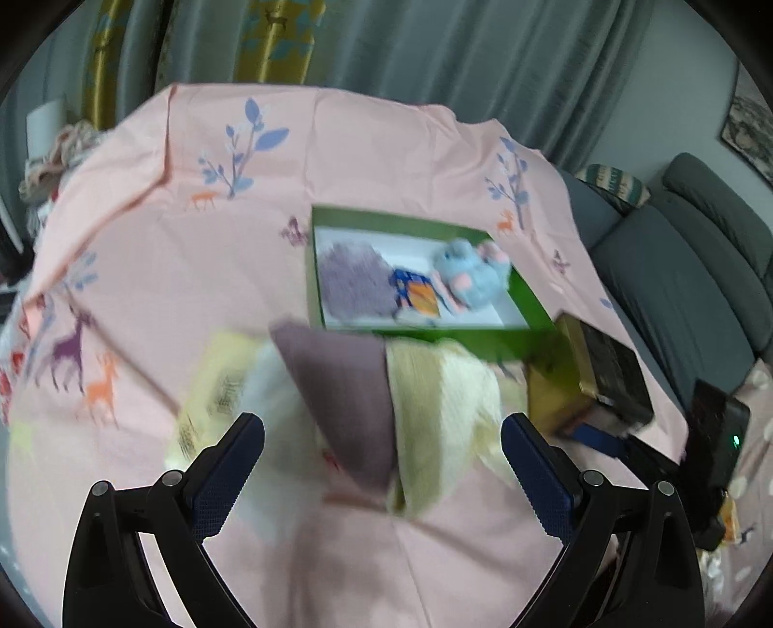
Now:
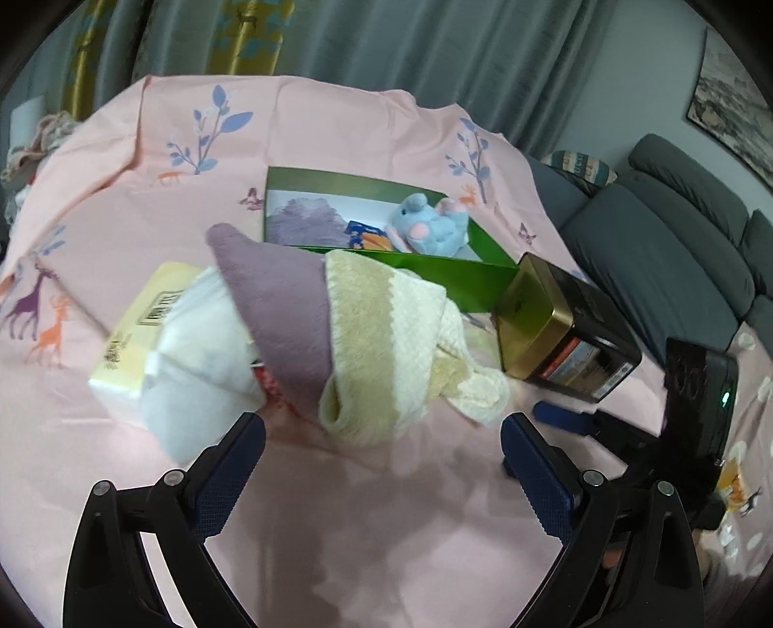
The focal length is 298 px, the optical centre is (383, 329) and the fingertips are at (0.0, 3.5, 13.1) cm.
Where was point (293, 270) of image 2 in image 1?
[357, 363]
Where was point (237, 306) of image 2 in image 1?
[305, 400]
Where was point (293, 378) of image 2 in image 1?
[360, 465]
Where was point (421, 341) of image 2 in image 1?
[465, 420]
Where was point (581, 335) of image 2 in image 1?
[603, 404]
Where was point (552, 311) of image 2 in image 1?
[579, 384]
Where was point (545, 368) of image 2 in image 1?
[569, 426]
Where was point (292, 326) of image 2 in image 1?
[357, 418]
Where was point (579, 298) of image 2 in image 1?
[605, 363]
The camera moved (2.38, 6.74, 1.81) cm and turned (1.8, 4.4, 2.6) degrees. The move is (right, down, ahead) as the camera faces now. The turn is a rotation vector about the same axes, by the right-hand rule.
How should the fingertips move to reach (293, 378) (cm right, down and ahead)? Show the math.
Match in image 1: (360, 465)
Lens distortion: too large to triangulate
Depth ~ 13.7 cm
Right of the camera ~ -4.3 cm
Down from the camera ~ 2.3 cm
Offset = (right, down, depth) - fingertips = (-4.3, 2.3, 13.7) - (0.0, 3.5, 13.1) = (-4.3, -1.2, 0.6) cm
Is that point where the fingertips would close? maybe
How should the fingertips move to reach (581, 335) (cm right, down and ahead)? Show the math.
Match in image 1: (603, 404)
Lens distortion: too large to triangulate
Depth ~ 22.8 cm
Right of the camera ~ 18.0 cm
Down from the camera ~ 0.5 cm
Offset = (right, down, depth) - fingertips = (18.0, 0.5, 22.8) - (0.0, 3.5, 13.1) = (18.0, -3.0, 9.7) cm
Is that point where the fingertips would close? no
